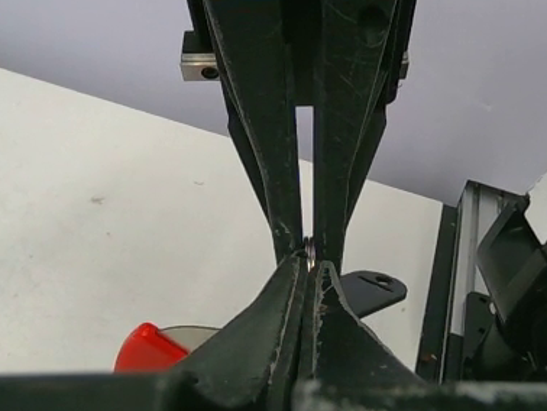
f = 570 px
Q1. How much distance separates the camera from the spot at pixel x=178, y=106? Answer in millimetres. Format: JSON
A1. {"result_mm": 744}

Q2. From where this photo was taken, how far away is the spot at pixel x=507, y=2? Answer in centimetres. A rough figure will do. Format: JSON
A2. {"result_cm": 55}

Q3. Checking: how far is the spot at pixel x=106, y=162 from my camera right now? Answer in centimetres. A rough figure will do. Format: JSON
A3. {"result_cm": 60}

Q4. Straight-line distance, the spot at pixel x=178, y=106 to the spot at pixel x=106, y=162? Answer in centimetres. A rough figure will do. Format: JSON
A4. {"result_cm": 17}

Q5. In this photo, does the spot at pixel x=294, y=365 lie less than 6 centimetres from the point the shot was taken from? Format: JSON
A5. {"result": false}

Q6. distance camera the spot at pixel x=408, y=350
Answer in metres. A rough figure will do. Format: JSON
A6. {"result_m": 0.45}

